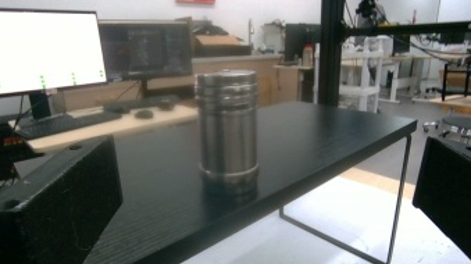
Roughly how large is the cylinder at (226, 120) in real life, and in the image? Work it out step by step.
Real size ≈ 8.0 cm
Opposite edges: (226, 71), (226, 193)
Size in the image = 193 − 71 = 122 px
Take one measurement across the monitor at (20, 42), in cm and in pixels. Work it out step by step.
Real size ≈ 35.2 cm
Opposite edges: (17, 9), (27, 94)
Size in the image = √((27 − 17)² + (94 − 9)²) = 86 px
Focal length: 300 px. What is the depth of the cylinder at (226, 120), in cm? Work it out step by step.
Distance = focal length × real size / size in the image = 300 × 8.0 / 122 = 19.7 cm
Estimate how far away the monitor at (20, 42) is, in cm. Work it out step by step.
Distance = focal length × real size / size in the image = 300 × 35.2 / 86 = 122.8 cm
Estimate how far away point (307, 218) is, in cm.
55.8
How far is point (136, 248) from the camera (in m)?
0.153
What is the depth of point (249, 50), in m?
3.201
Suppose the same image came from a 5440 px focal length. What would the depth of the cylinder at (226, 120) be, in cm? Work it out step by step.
Distance = focal length × real size / size in the image = 5440 × 8.0 / 122 = 356.7 cm
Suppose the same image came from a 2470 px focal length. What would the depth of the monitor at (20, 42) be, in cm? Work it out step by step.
Distance = focal length × real size / size in the image = 2470 × 35.2 / 86 = 1011.0 cm
